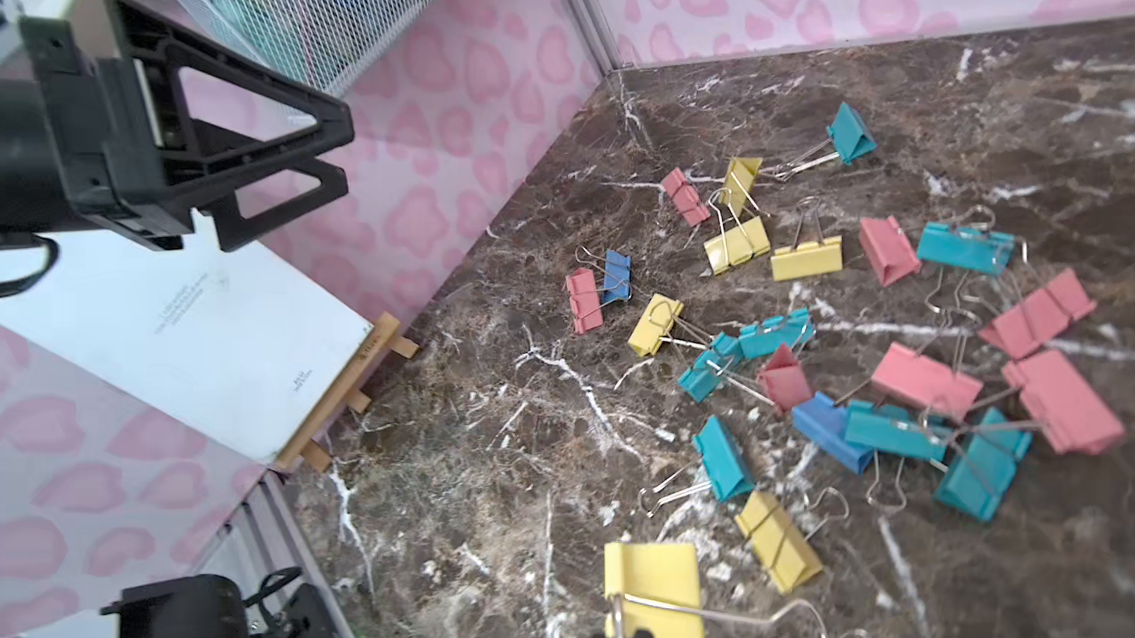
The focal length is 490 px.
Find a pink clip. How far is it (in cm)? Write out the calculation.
Pixel: (1078, 421)
Edges: (1037, 420), (1088, 385)
Size in pixels = √((1088 - 1037)² + (420 - 385)²) = 62 px
Real size ≈ 3.0 cm
Distance = focal length · real size / size in pixels = 490 · 3.0 / 62 = 23.7 cm
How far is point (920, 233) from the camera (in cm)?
36.2
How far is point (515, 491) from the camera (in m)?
0.423
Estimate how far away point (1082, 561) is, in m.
0.235
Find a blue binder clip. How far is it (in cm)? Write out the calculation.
Pixel: (726, 467)
Edges: (706, 422), (737, 495)
Size in pixels = √((737 - 706)² + (495 - 422)²) = 79 px
Real size ≈ 5.3 cm
Distance = focal length · real size / size in pixels = 490 · 5.3 / 79 = 32.9 cm
